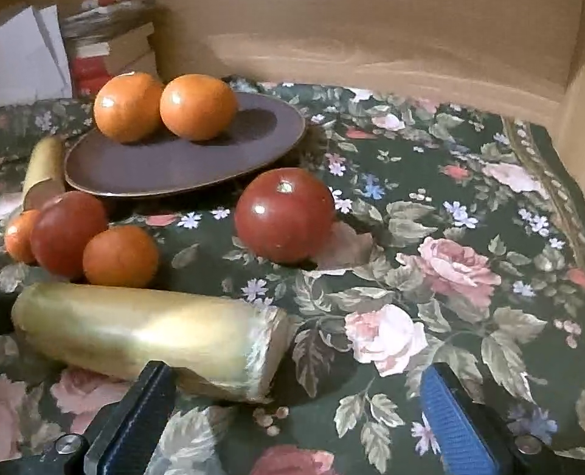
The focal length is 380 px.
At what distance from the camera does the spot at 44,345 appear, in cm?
About 12.6 cm
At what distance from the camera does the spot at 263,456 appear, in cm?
About 10.6 cm
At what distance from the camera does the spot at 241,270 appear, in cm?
About 18.5 cm
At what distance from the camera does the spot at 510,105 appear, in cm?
About 36.4 cm
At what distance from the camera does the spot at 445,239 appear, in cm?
About 20.7 cm
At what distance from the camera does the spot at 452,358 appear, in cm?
About 13.4 cm
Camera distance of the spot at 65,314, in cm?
About 12.5 cm
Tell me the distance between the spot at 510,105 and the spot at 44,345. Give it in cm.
About 47.1 cm
